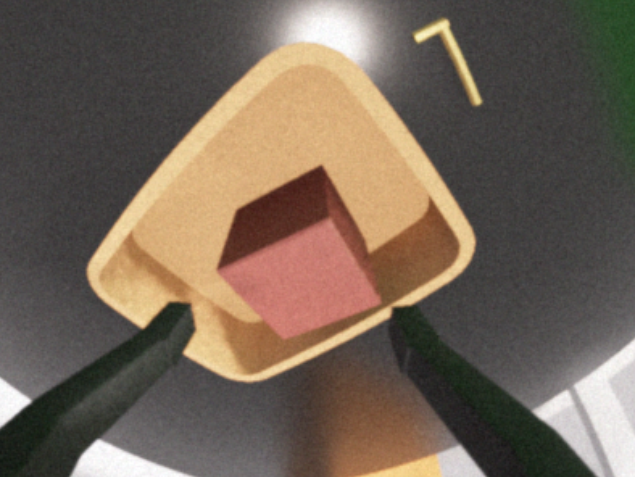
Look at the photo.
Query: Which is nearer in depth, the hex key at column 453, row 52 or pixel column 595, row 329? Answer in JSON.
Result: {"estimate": "hex key at column 453, row 52"}
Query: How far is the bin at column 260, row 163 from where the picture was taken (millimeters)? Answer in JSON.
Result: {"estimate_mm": 164}
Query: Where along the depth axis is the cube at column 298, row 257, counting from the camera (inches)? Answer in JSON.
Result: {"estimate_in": 5.1}
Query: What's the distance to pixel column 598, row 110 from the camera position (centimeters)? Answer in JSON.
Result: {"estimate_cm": 14.6}
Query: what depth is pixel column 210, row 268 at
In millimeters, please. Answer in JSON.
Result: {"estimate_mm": 205}
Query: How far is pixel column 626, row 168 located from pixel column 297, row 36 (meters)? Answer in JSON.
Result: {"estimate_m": 0.270}
